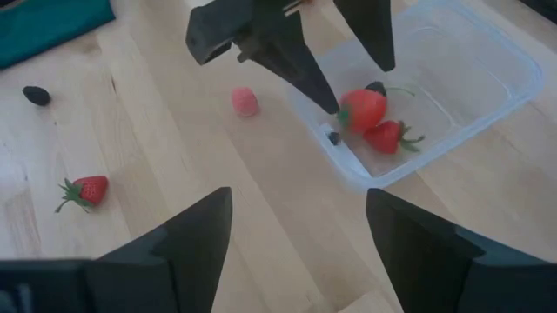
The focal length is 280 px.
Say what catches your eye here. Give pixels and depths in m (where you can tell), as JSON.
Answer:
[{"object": "tupperware", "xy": [487, 96], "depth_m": 0.263}, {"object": "small dark berry", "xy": [335, 137]}, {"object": "red strawberry", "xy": [365, 108], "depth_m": 0.276}]

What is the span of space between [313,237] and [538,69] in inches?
8.90

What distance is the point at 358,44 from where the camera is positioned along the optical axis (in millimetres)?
351

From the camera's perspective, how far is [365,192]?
0.282 m

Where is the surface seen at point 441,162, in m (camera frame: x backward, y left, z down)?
(-0.282, -0.165, 0.006)

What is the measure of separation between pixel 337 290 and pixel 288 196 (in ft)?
0.326

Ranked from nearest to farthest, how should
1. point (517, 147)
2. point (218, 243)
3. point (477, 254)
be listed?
point (477, 254), point (218, 243), point (517, 147)

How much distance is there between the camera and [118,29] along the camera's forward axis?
0.424 metres

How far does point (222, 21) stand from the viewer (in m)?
0.158

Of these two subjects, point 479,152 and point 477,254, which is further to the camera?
point 479,152

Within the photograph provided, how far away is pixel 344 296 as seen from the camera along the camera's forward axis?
252 millimetres

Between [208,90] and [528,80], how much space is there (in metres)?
0.317

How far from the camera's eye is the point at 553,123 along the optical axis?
0.925 ft

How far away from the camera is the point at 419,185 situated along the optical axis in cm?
27.7

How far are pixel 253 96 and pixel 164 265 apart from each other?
0.933 feet

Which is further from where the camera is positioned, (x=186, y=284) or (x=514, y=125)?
(x=514, y=125)

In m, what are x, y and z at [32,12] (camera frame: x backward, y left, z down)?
(-0.450, 0.397, -0.232)

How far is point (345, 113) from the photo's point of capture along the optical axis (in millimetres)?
285
